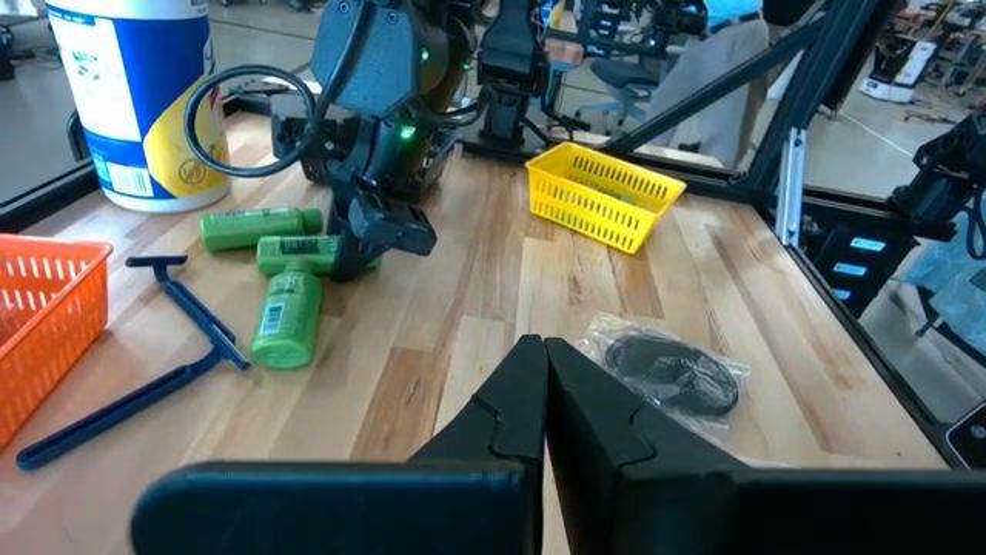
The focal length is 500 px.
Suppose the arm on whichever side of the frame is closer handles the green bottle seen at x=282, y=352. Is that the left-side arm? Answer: Yes.
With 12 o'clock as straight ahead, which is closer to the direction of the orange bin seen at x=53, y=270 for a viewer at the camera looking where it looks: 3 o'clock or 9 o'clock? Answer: 9 o'clock.
